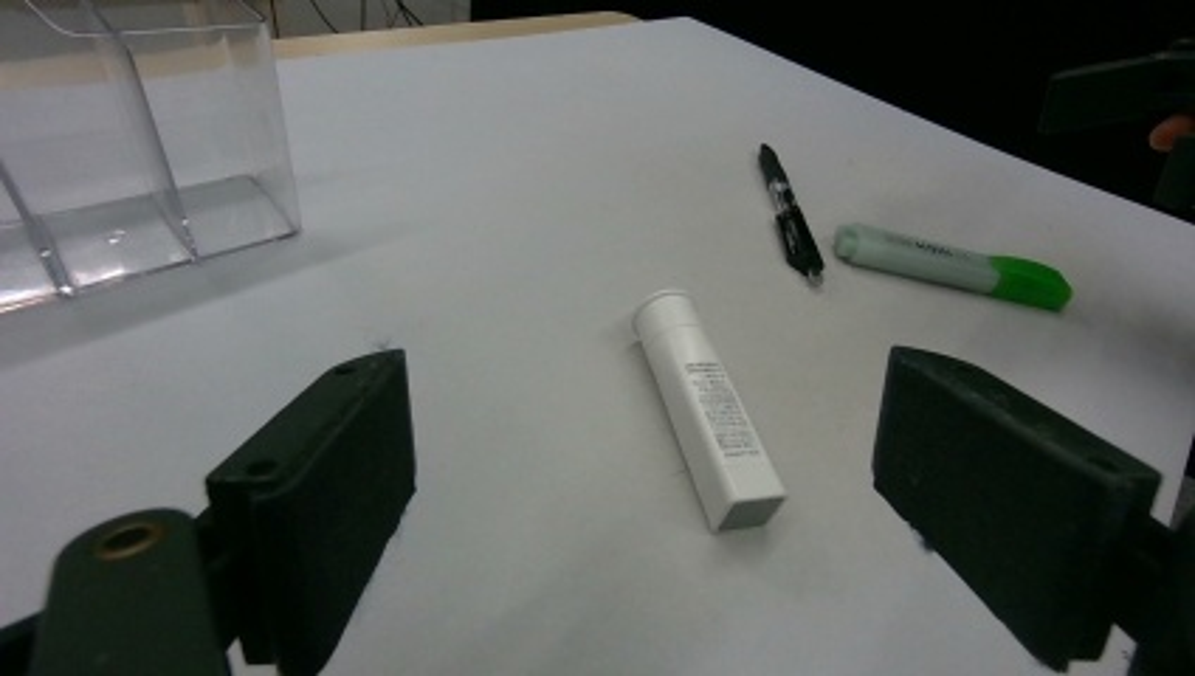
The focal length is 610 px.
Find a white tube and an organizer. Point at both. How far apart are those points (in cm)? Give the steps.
White tube: pixel (706, 407), depth ≈ 19.6 cm
Organizer: pixel (128, 139), depth ≈ 20.1 cm
Offset in the image plane ≈ 20.9 cm
Depth offset = 20.1 − 19.6 = 0.5 cm
Distance = √(offset in the image plane² + depth offset²) = √(20.9² + 0.5²) = 20.9 cm
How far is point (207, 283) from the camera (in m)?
0.230
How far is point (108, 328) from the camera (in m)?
0.205
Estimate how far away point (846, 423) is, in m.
0.233
